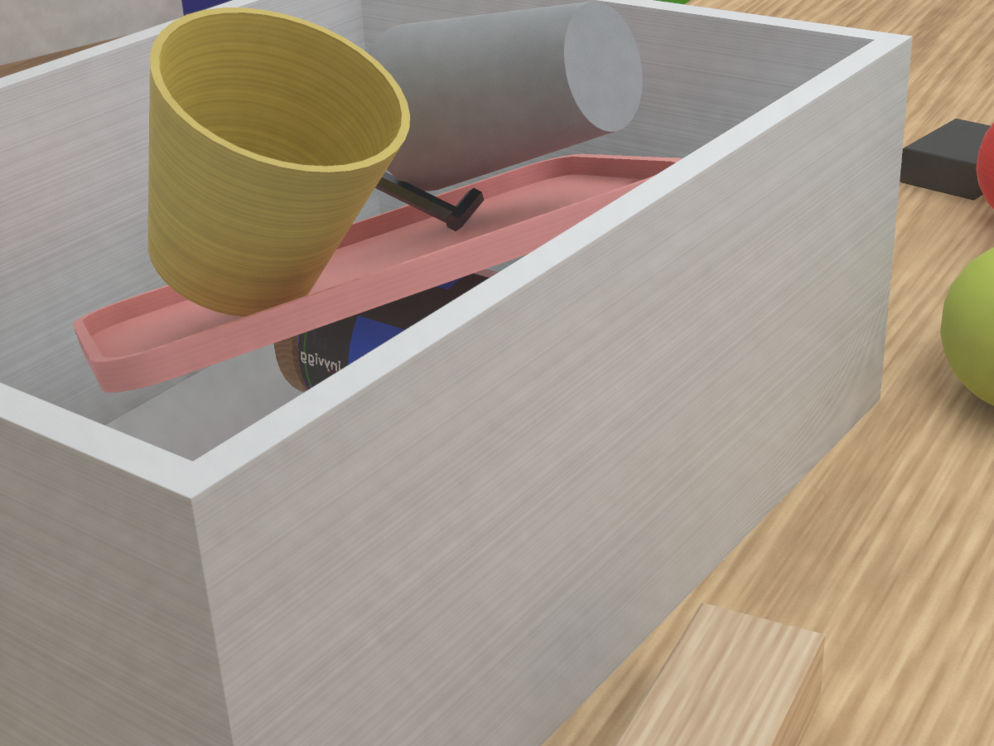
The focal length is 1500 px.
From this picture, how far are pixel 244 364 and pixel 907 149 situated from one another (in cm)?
42.7

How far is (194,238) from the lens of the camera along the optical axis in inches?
20.00

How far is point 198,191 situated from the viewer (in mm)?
491

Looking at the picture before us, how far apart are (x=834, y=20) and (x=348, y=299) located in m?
0.829

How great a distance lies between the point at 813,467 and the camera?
64.3cm

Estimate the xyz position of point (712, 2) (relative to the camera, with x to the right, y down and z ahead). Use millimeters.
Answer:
(186, -319, 1294)

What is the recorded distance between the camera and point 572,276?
44.1 centimetres

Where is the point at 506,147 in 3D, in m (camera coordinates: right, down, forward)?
(0.004, -0.087, 0.579)

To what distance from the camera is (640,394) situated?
0.495 m

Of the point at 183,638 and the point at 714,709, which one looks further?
the point at 714,709

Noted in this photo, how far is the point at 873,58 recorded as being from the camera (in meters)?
0.586

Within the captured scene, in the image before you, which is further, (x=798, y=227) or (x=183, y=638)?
(x=798, y=227)

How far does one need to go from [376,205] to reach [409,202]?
207 millimetres

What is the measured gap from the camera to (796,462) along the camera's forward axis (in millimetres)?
626

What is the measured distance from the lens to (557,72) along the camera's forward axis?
1.793 feet

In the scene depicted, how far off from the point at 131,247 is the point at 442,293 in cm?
15.7

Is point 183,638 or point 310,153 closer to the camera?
point 183,638
